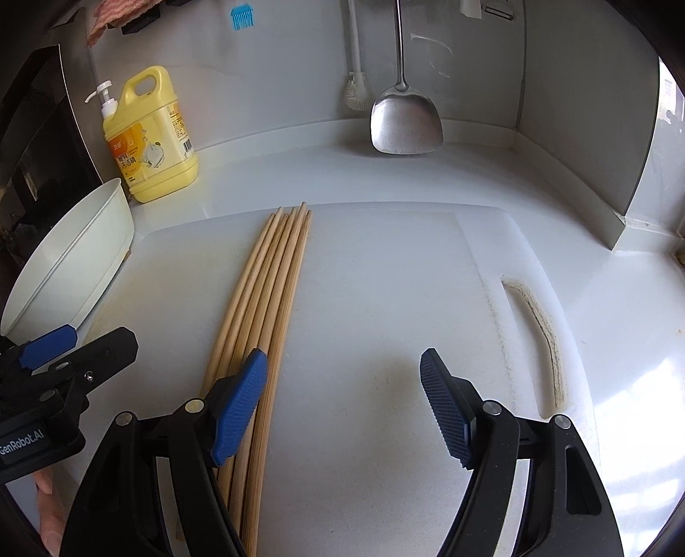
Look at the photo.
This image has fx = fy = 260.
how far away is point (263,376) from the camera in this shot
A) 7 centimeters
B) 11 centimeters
B
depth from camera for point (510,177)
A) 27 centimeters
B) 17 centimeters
A
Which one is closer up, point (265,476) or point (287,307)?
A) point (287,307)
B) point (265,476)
B
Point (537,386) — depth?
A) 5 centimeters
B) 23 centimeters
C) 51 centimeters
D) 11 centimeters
D
